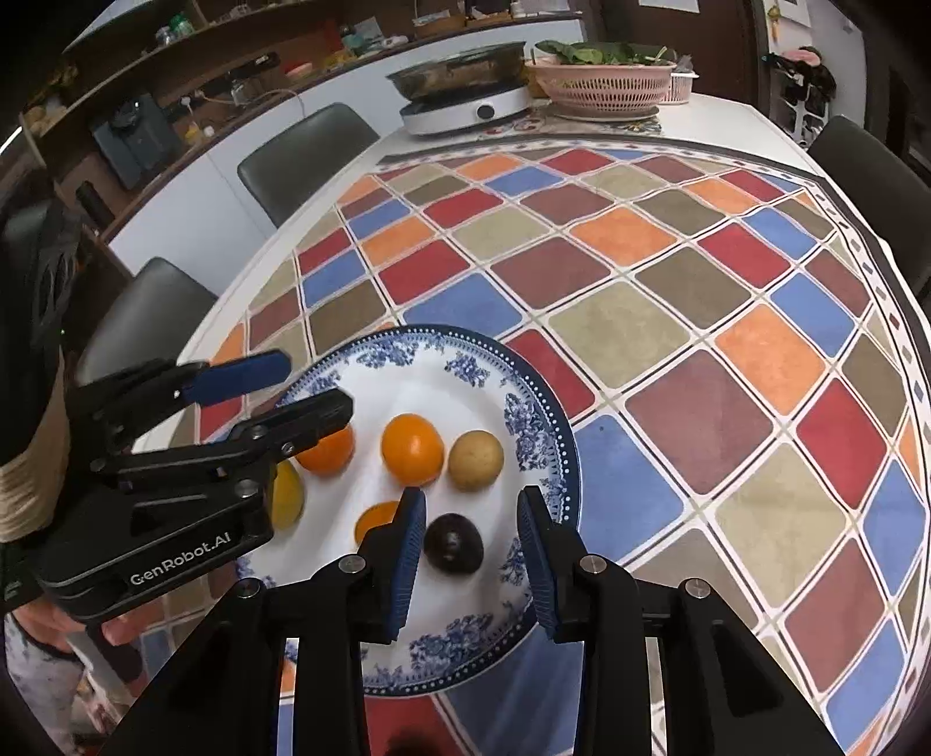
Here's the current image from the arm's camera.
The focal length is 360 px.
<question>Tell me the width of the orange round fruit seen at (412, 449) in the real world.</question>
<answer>about 31 mm</answer>
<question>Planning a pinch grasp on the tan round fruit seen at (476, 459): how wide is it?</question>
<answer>about 26 mm</answer>
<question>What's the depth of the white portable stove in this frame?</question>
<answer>about 429 mm</answer>
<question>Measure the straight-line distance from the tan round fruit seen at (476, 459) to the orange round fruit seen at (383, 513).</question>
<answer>about 50 mm</answer>
